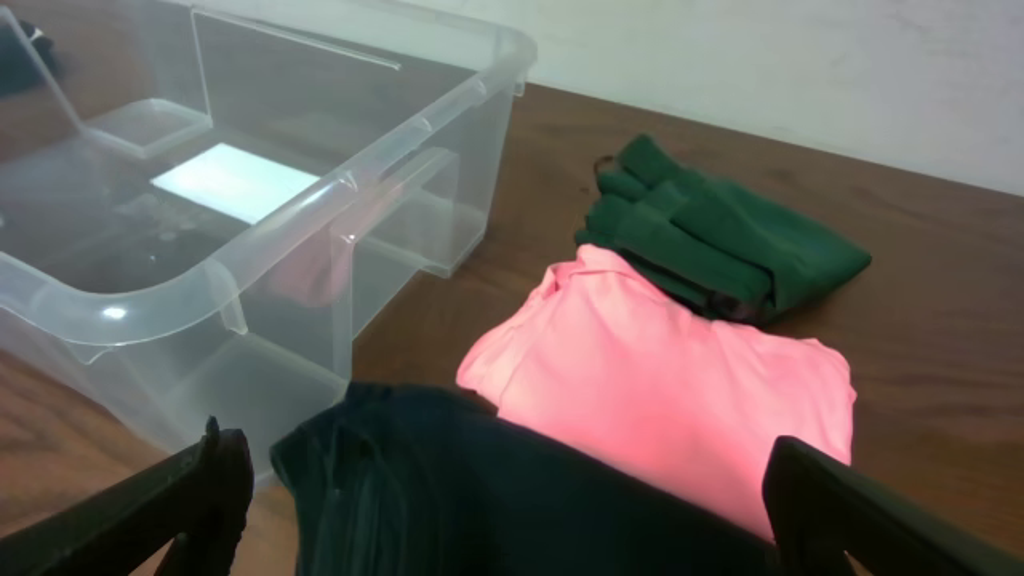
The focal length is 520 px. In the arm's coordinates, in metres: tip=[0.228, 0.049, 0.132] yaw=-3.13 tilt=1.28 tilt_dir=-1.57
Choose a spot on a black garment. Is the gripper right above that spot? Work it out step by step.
Black garment: pixel (439, 490)
Going straight down, the gripper lands: below the picture
Gap right in the picture ≈ -0.021 m
Gap up in the picture ≈ 0.053 m
Picture right, in the arm's axes = (cos(yaw), sin(yaw)) = (cos(-3.13), sin(-3.13)) = (-1.000, -0.012)
Picture up, in the arm's axes = (-sin(yaw), cos(yaw)) = (0.012, -1.000)
Move = gap right × picture right + gap up × picture up = -0.021 × (-1.000, -0.012) + 0.053 × (0.012, -1.000) = (0.022, -0.053) m
New position = tip + move = (0.228, 0.049) + (0.022, -0.053) = (0.250, -0.004) m
Length of the move = √(0.022² + (-0.053)²) = 0.057 m
Lined up (within 0.02 m)? 0.057 ≥ 0.02, so no
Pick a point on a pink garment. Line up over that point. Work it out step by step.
Pink garment: pixel (669, 391)
Going straight down, the gripper lands: below the picture
Gap right in the picture ≈ 0.084 m
Gap up in the picture ≈ 0.110 m
Picture right, in the arm's axes = (cos(yaw), sin(yaw)) = (cos(-3.13), sin(-3.13)) = (-1.000, -0.012)
Picture up, in the arm's axes = (-sin(yaw), cos(yaw)) = (0.012, -1.000)
Move = gap right × picture right + gap up × picture up = 0.084 × (-1.000, -0.012) + 0.110 × (0.012, -1.000) = (-0.083, -0.111) m
New position = tip + move = (0.228, 0.049) + (-0.083, -0.111) = (0.145, -0.062) m
Length of the move = √((-0.083)² + (-0.111)²) = 0.139 m
Lined up to begin with (within 0.02 m)? 0.139 ≥ 0.02, so no
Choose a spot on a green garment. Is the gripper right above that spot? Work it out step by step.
Green garment: pixel (744, 258)
Going straight down, the gripper lands: below the picture
Gap right in the picture ≈ 0.131 m
Gap up in the picture ≈ 0.173 m
Picture right, in the arm's axes = (cos(yaw), sin(yaw)) = (cos(-3.13), sin(-3.13)) = (-1.000, -0.012)
Picture up, in the arm's axes = (-sin(yaw), cos(yaw)) = (0.012, -1.000)
Move = gap right × picture right + gap up × picture up = 0.131 × (-1.000, -0.012) + 0.173 × (0.012, -1.000) = (-0.129, -0.175) m
New position = tip + move = (0.228, 0.049) + (-0.129, -0.175) = (0.099, -0.126) m
Length of the move = √((-0.129)² + (-0.175)²) = 0.217 m
Lined up (within 0.02 m)? 0.217 ≥ 0.02, so no
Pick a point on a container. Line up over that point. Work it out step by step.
Container: pixel (250, 144)
Going straight down, the gripper lands: below the picture
Gap right in the picture ≈ -0.214 m
Gap up in the picture ≈ 0.357 m
Picture right, in the arm's axes = (cos(yaw), sin(yaw)) = (cos(-3.13), sin(-3.13)) = (-1.000, -0.012)
Picture up, in the arm's axes = (-sin(yaw), cos(yaw)) = (0.012, -1.000)
Move = gap right × picture right + gap up × picture up = -0.214 × (-1.000, -0.012) + 0.357 × (0.012, -1.000) = (0.218, -0.354) m
New position = tip + move = (0.228, 0.049) + (0.218, -0.354) = (0.446, -0.305) m
Length of the move = √(0.218² + (-0.354)²) = 0.416 m
Lined up to begin with (within 0.02 m)? 0.416 ≥ 0.02, so no
